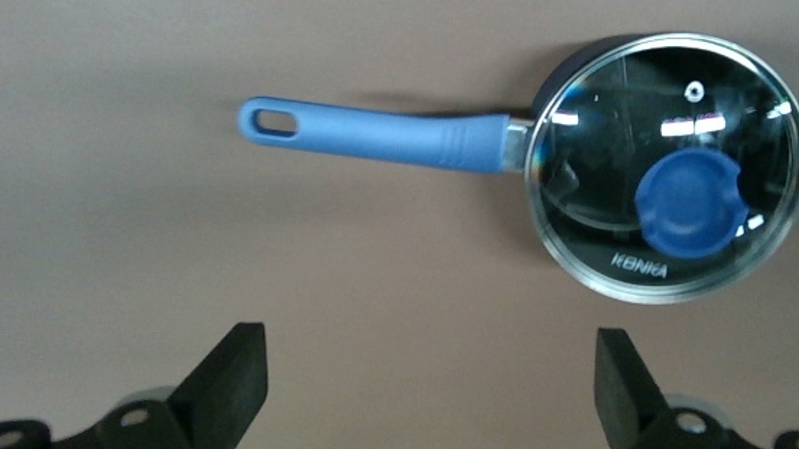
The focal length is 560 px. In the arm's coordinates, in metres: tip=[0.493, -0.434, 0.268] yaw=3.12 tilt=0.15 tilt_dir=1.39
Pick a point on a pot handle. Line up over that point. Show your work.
Pot handle: pixel (438, 142)
Going straight down, the gripper lands at: (461, 147)
Gap right in the image: about -0.011 m
Gap up in the image: about 0.025 m
Image right, in the arm's axes = (cos(yaw), sin(yaw)) = (cos(3.12), sin(3.12)) = (-1.000, 0.022)
Image up, in the arm's axes = (-sin(yaw), cos(yaw)) = (-0.022, -1.000)
Move = gap right * image right + gap up * image up = -0.011 * (-1.000, 0.022) + 0.025 * (-0.022, -1.000) = (0.010, -0.025) m
Target = tip + move = (0.493, -0.434) + (0.010, -0.025) = (0.503, -0.459) m
Distance to move = sqrt(0.010^2 + (-0.025)^2) = 0.027 m
Lined up to begin with (within 0.02 m)? 0.027 >= 0.02, so no
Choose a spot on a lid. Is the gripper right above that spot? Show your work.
Lid: pixel (650, 198)
Going straight down, the gripper lands at: (461, 147)
Gap right in the image: about 0.105 m
Gap up in the image: about 0.001 m
Image right, in the arm's axes = (cos(yaw), sin(yaw)) = (cos(3.12), sin(3.12)) = (-1.000, 0.022)
Image up, in the arm's axes = (-sin(yaw), cos(yaw)) = (-0.022, -1.000)
Move = gap right * image right + gap up * image up = 0.105 * (-1.000, 0.022) + 0.001 * (-0.022, -1.000) = (-0.105, 0.001) m
Target = tip + move = (0.493, -0.434) + (-0.105, 0.001) = (0.388, -0.433) m
Distance to move = sqrt((-0.105)^2 + 0.001^2) = 0.105 m
Lined up (within 0.02 m)? 0.105 >= 0.02, so no
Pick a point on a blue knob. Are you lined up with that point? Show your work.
Blue knob: pixel (691, 207)
Going straight down, the gripper lands at: (461, 147)
Gap right in the image: about 0.128 m
Gap up in the image: about -0.005 m
Image right, in the arm's axes = (cos(yaw), sin(yaw)) = (cos(3.12), sin(3.12)) = (-1.000, 0.022)
Image up, in the arm's axes = (-sin(yaw), cos(yaw)) = (-0.022, -1.000)
Move = gap right * image right + gap up * image up = 0.128 * (-1.000, 0.022) + (-0.005) * (-0.022, -1.000) = (-0.128, 0.008) m
Target = tip + move = (0.493, -0.434) + (-0.128, 0.008) = (0.365, -0.426) m
Distance to move = sqrt((-0.128)^2 + 0.008^2) = 0.128 m
Lined up (within 0.02 m)? 0.128 >= 0.02, so no
